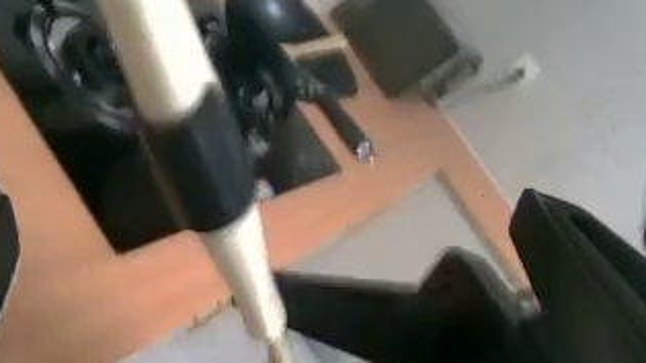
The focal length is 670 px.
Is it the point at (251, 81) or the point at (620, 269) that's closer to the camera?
The point at (620, 269).
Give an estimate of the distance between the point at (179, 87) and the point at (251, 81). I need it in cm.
93 cm.
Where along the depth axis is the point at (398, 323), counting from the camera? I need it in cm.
22 cm.
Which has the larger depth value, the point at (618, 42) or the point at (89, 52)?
The point at (618, 42).
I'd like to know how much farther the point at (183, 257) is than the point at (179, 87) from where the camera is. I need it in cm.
65 cm.
